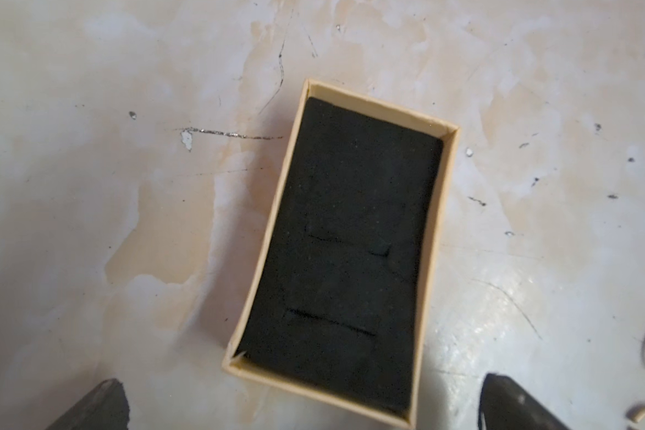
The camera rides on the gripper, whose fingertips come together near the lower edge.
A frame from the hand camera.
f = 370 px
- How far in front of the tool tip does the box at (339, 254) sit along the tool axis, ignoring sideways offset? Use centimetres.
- Approximately 1.8 cm
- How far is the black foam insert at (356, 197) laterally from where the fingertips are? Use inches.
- 0.6 in to the right
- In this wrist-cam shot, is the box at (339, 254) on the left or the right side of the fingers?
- Right
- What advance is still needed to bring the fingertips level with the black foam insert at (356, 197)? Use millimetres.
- Approximately 28 mm
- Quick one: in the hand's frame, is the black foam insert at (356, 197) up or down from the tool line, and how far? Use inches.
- 1.6 in up
